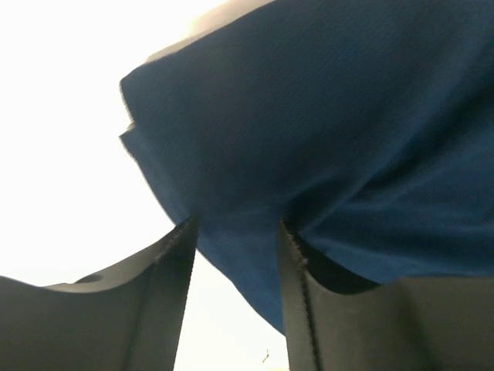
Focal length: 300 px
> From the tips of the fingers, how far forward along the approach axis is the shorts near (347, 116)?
1.5 centimeters
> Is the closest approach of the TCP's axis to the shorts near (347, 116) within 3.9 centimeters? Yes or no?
no
